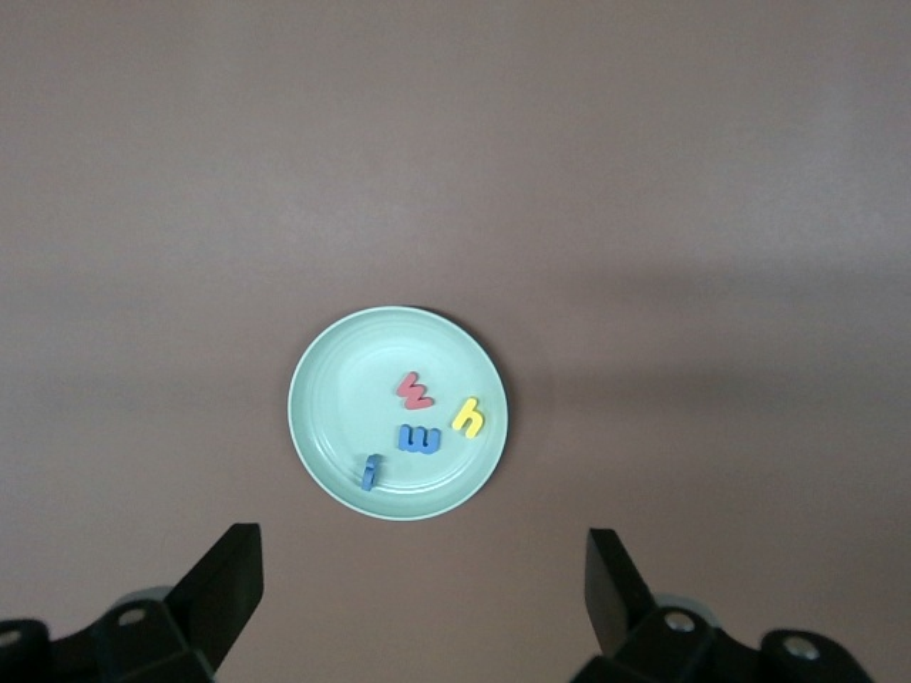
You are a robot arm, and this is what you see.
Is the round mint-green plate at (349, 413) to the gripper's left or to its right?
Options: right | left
left

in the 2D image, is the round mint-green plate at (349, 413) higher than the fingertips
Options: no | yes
yes

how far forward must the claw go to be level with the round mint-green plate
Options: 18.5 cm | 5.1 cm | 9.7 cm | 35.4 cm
35.4 cm

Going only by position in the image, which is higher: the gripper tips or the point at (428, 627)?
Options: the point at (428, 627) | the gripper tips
the gripper tips

